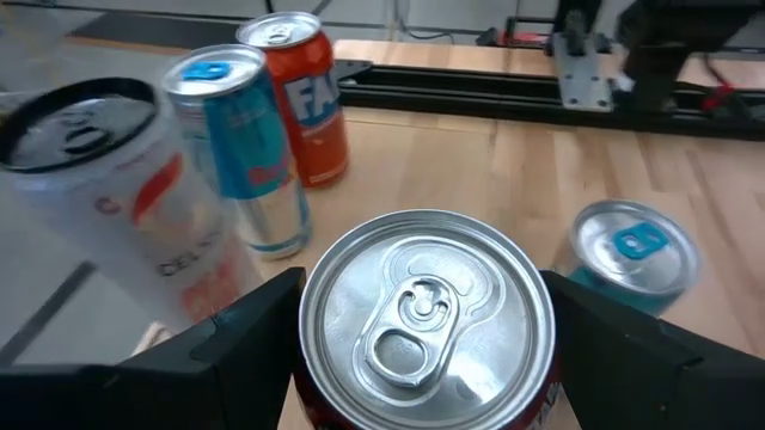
> Where is the blue-and-silver can at (216, 83) relative to the red Coca-Cola can at (428, 321) in the image, left or right?
(A) left (B) right
(A)
> If someone dragged the red Coca-Cola can at (428, 321) to the blue-and-silver can at (216, 83), would that drag bring the object closer to the camera or farther from it?
(A) closer (B) farther
(B)
> Say whether the red Coca-Cola can at (428, 321) appears up or down from the blue-and-silver can at (216, 83) in the image.
(A) down (B) up
(A)
